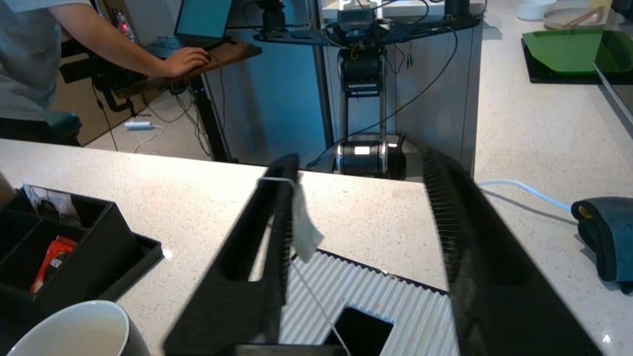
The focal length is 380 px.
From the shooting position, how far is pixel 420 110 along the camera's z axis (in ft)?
4.993

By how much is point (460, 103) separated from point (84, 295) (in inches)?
54.52

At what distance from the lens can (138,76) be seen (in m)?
1.253

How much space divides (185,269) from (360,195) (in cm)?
25.0

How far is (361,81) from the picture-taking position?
4.178 ft

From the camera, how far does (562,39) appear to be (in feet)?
2.820

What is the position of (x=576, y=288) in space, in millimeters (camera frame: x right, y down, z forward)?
(260, 110, 364)

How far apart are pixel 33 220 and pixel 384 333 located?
459 millimetres

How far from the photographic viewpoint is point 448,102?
1.469 meters

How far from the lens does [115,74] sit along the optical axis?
1.232 metres

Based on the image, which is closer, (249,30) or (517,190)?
(517,190)

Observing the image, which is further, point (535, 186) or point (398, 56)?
point (398, 56)

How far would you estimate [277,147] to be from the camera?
1903mm

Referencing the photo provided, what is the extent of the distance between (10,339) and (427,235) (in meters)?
0.478

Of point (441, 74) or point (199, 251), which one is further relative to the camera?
point (441, 74)

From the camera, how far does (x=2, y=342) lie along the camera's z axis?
0.419 meters

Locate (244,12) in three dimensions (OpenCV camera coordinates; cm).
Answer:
(-27.0, -62.6, 144.4)
